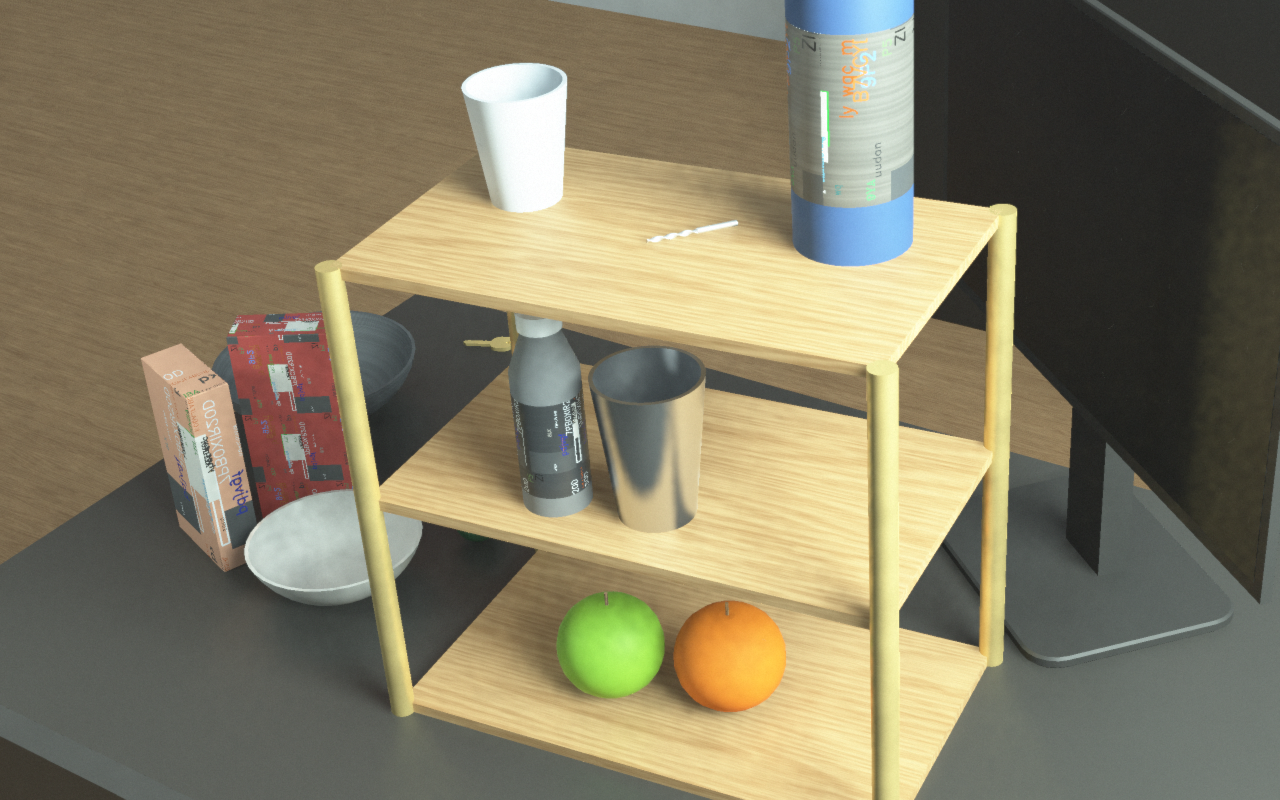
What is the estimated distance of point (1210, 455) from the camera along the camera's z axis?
127.3 centimetres

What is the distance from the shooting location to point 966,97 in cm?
154.7

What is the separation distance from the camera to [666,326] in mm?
1158

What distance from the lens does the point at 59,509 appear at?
3372mm

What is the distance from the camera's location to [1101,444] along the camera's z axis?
145.5 centimetres

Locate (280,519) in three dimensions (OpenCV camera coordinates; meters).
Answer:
(-0.296, 0.099, 1.614)

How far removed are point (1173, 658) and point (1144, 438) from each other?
0.183 metres

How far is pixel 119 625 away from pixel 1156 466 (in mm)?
811

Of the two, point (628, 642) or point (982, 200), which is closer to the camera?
point (628, 642)

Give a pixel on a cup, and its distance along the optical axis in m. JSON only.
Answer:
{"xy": [651, 433], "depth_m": 1.239}

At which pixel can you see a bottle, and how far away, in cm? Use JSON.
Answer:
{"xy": [549, 419], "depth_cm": 127.4}

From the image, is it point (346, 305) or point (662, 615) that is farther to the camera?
point (662, 615)

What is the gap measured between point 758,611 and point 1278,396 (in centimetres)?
39.9

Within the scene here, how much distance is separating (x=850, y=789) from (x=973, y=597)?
246 millimetres

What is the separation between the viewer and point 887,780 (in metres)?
1.244

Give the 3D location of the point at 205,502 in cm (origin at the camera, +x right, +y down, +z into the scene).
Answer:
(-35.2, 8.3, 158.6)

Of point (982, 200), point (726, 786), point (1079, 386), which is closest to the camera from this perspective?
point (726, 786)

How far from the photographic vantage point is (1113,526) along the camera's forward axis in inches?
58.62

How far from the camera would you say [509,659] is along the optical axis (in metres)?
1.474
